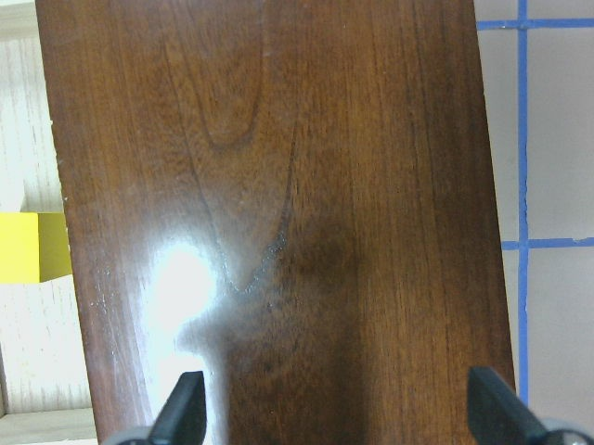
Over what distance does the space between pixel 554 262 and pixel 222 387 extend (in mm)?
405

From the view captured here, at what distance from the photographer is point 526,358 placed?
488 mm

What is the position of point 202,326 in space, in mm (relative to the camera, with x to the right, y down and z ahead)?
(-58, 61, 256)

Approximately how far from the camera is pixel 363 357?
0.260 m

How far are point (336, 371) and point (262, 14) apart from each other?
8.43 inches

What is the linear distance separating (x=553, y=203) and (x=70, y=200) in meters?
0.475

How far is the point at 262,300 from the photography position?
25.7 centimetres

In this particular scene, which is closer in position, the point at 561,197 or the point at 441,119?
the point at 441,119

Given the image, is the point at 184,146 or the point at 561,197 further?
the point at 561,197

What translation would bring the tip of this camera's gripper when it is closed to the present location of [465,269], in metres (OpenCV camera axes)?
(0.086, -0.031, 0.096)

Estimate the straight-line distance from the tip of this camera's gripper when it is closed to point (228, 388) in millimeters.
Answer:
119

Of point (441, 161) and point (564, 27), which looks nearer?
point (441, 161)

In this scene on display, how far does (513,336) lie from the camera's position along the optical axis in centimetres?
48.8

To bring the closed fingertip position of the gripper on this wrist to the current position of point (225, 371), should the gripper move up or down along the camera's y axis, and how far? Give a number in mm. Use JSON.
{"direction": "down", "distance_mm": 31}

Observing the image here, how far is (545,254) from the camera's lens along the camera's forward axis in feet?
1.580

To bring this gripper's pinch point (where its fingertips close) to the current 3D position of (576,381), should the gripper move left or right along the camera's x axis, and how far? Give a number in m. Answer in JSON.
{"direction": "right", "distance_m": 0.304}

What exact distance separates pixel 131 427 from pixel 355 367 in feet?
0.452

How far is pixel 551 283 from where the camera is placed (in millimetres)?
483

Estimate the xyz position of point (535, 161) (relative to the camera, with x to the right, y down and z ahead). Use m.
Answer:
(0.261, -0.069, 0.477)

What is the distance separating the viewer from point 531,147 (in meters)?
0.476

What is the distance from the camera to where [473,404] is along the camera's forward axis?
5.57 inches

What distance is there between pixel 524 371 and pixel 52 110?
52.1 cm

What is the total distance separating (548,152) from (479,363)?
1.049ft

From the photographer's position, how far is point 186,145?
0.251m

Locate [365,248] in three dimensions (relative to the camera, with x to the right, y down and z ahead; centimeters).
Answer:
(3.9, 1.5, 25.6)
